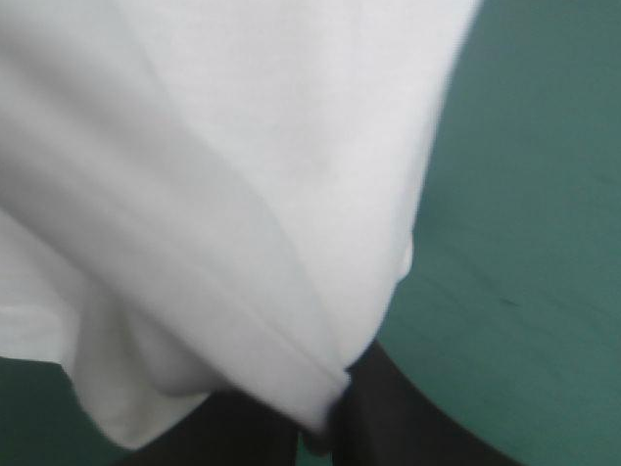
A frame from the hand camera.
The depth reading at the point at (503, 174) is 16.7 centimetres.
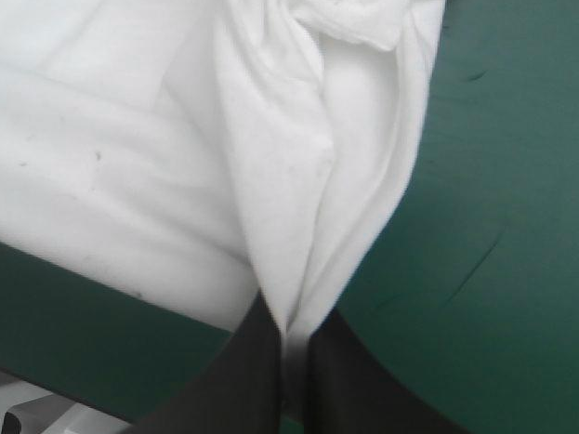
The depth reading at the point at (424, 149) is 18.7 centimetres.
